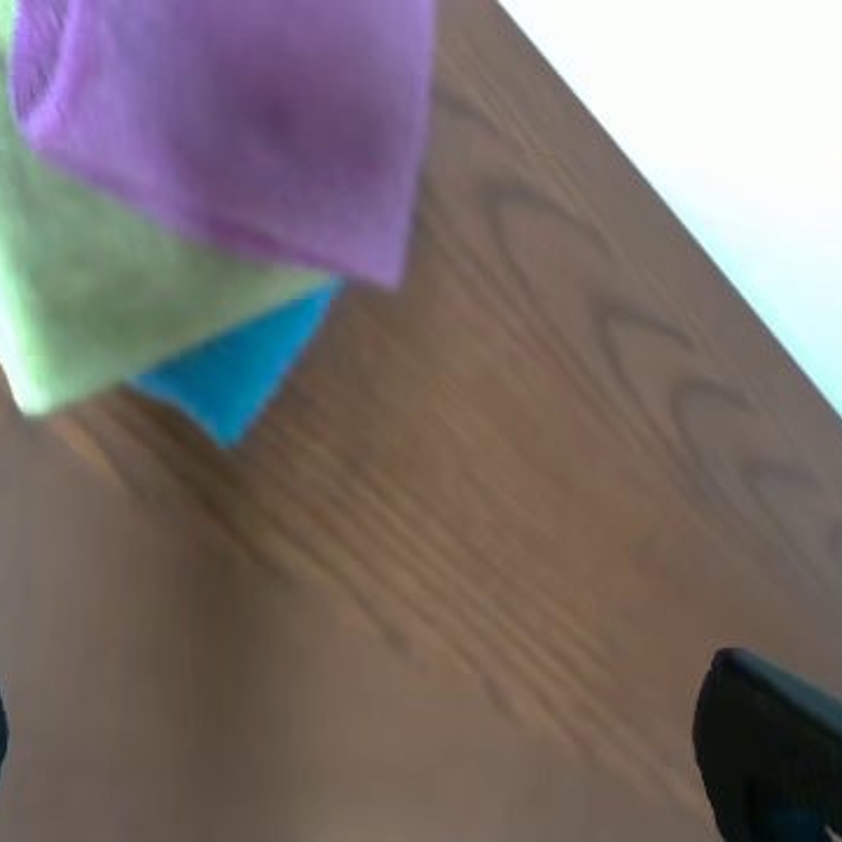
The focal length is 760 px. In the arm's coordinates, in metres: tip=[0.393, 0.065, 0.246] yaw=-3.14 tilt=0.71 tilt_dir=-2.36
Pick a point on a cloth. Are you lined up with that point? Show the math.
Cloth: pixel (232, 108)
Going straight down, the gripper lands at: (7, 510)
Error right in the image ≈ 0.051 m
Error up in the image ≈ 0.140 m
Image right, in the arm's axes = (cos(yaw), sin(yaw)) = (cos(-3.14), sin(-3.14)) = (-1.000, -0.002)
Image up, in the arm's axes = (-sin(yaw), cos(yaw)) = (0.002, -1.000)
Move = error right × image right + error up × image up = 0.051 × (-1.000, -0.002) + 0.140 × (0.002, -1.000) = (-0.051, -0.140) m
Goal = tip + move = (0.393, 0.065) + (-0.051, -0.140) = (0.342, -0.075) m
Distance to move = √((-0.051)² + (-0.140)²) = 0.149 m
Lined up (within 0.02 m)? 0.149 ≥ 0.02, so no
